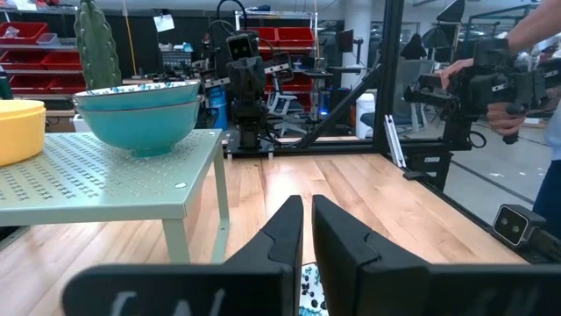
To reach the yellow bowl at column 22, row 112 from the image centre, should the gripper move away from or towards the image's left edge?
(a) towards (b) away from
(a) towards

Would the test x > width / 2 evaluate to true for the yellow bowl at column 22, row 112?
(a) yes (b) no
(b) no

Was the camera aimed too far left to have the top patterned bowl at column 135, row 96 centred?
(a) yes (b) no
(b) no

